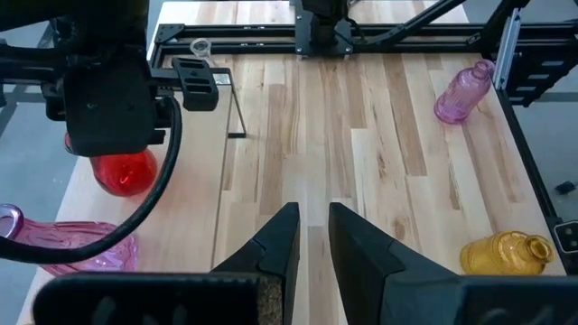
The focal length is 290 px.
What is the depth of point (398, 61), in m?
0.66
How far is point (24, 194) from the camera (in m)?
1.42
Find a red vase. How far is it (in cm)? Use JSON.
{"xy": [125, 171], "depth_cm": 33.2}
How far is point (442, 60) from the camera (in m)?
0.66
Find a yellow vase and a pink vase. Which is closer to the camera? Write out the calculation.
Yellow vase: at (512, 253), depth ≈ 37.3 cm
Pink vase: at (470, 85), depth ≈ 50.5 cm
Compare the depths: 37.3 < 50.5
Answer: yellow vase
